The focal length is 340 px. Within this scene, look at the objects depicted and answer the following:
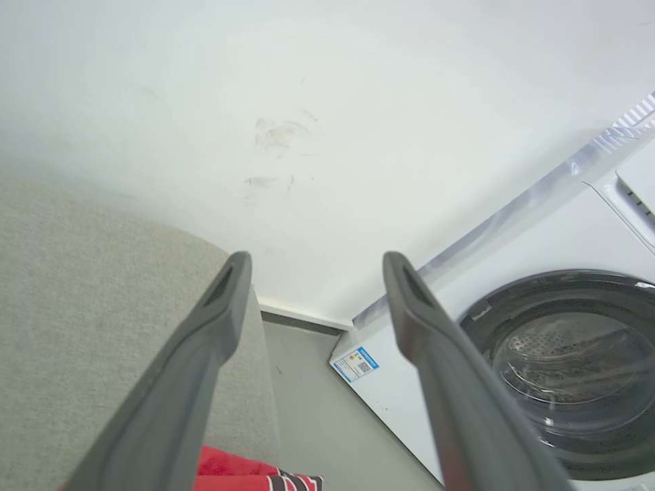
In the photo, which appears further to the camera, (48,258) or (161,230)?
(161,230)

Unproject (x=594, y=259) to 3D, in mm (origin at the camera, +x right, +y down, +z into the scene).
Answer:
(467, 24, 593)

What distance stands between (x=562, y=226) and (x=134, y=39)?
0.710m

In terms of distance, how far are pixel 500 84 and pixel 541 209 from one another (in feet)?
0.806

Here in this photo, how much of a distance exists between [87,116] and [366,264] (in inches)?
23.33

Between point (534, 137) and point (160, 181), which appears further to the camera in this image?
point (534, 137)

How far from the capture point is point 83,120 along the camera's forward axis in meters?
0.424

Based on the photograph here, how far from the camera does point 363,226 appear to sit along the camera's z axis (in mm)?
698

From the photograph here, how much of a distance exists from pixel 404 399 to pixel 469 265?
0.371 meters

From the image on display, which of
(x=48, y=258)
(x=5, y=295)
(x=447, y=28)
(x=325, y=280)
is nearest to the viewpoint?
(x=5, y=295)

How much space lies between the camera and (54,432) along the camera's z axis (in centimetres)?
19.6

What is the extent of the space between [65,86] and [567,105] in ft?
2.610

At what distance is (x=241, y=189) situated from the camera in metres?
0.564

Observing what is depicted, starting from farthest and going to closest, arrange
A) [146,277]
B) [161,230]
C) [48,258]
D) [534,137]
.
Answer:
1. [534,137]
2. [161,230]
3. [146,277]
4. [48,258]

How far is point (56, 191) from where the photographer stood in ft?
1.056

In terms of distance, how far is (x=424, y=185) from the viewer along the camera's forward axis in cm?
66.3

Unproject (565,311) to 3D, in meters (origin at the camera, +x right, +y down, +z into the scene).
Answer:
(0.443, 0.124, 0.634)

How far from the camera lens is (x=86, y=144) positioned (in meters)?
0.446

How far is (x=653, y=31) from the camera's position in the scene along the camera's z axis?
21.34 inches

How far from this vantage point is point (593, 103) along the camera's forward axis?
62.2 cm

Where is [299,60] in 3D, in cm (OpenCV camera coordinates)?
(-3.8, -25.1, 44.7)

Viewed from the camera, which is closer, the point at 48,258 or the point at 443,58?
the point at 48,258

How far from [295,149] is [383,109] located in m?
0.153
